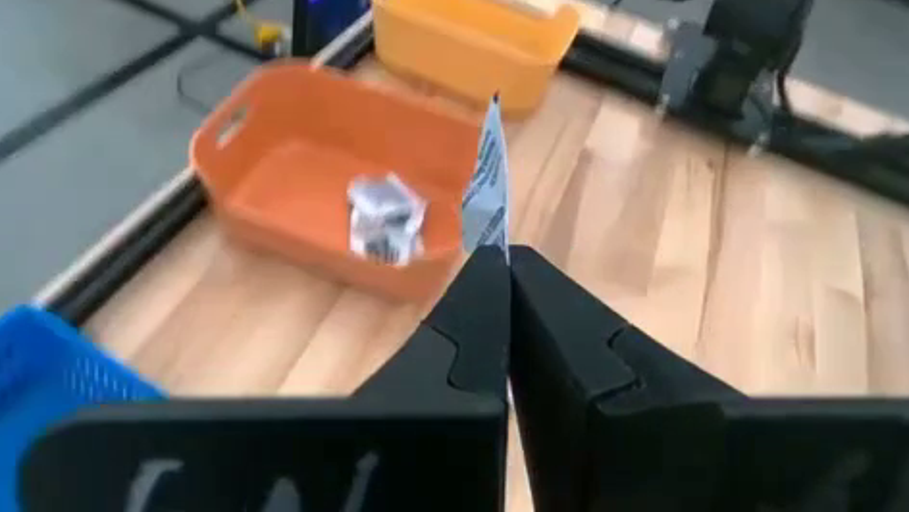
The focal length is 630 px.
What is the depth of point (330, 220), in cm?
49.3
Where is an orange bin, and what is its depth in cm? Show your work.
Pixel: (307, 129)
Opposite edges: (302, 264), (365, 82)
Size in the image = √((365 - 302)² + (264 - 82)²) = 193 px
Real size ≈ 15.4 cm
Depth = focal length · real size / size in the image = 630 · 15.4 / 193 = 50.3 cm
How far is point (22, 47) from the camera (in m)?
1.822
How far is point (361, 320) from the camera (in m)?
0.440
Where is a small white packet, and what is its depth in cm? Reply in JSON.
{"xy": [488, 230], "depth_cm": 11.3}
